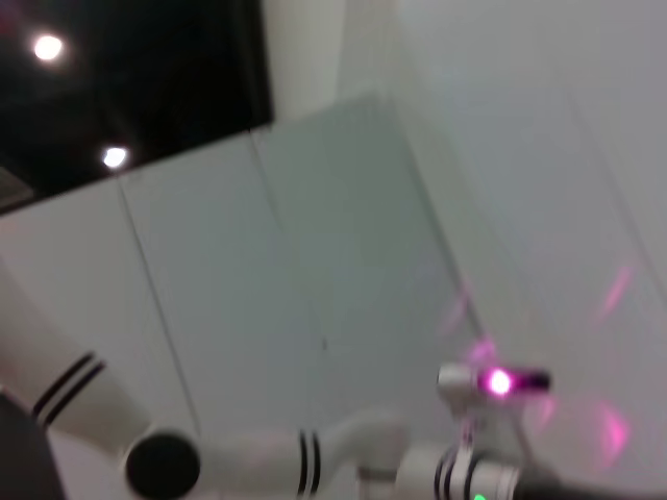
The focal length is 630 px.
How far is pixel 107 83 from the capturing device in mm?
3576

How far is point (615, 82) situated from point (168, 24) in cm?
302.8

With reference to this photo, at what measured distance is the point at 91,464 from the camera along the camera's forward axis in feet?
4.41

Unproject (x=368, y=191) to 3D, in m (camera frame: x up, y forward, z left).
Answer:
(0.144, 1.469, -0.064)

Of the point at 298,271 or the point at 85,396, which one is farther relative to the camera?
the point at 298,271

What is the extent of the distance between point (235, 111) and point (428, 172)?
2727mm

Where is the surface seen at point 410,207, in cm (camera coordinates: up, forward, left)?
(10.4, 145.7, -16.0)

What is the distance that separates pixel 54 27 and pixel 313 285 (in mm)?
2421

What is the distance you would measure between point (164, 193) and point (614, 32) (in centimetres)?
110.2

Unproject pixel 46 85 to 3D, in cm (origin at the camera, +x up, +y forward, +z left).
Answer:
(90.7, 345.7, 159.8)

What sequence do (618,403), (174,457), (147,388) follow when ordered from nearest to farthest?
1. (174,457)
2. (618,403)
3. (147,388)

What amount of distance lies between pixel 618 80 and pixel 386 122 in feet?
2.89

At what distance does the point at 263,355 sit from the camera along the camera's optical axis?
141.0 centimetres

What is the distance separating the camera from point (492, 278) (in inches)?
49.24

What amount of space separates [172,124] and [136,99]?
27.3cm

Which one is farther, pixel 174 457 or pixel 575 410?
pixel 575 410

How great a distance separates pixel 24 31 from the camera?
3065mm

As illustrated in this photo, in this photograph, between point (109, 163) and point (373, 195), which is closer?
point (373, 195)

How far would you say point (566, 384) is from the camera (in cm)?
109.7

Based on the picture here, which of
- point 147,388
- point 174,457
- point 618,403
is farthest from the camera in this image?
point 147,388

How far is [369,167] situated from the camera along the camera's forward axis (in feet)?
4.85

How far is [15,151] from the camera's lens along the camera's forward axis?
3.82 meters

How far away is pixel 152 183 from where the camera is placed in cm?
148.9
